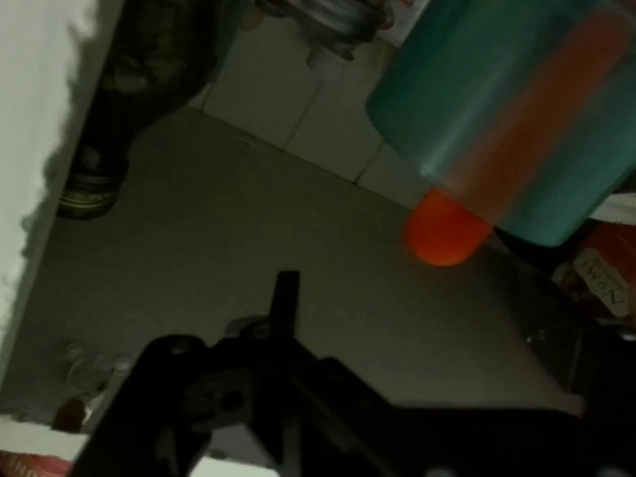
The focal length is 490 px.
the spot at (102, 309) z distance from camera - 21.8 cm.
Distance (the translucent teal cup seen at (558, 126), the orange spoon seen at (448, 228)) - 4.1 cm.
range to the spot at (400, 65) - 15.7 cm.
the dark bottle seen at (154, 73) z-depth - 15.1 cm.
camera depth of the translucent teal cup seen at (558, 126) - 13.6 cm.
